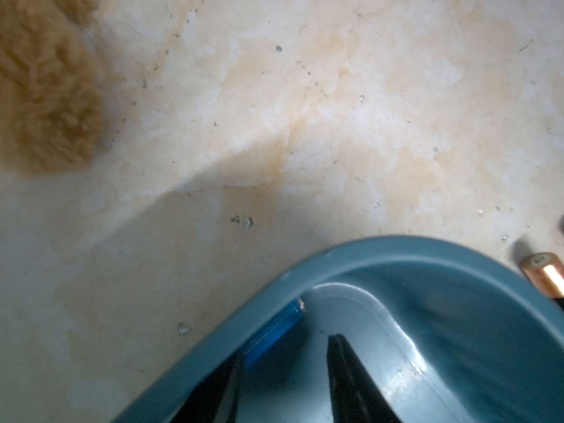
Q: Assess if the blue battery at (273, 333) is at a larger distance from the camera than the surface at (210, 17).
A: No
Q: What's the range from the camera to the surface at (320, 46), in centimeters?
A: 12.9 centimeters
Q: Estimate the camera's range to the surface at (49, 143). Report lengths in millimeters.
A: 97 millimeters
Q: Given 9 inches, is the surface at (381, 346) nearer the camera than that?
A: Yes
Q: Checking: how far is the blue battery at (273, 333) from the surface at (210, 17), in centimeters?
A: 15.4 centimeters
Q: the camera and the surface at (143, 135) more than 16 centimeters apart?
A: No
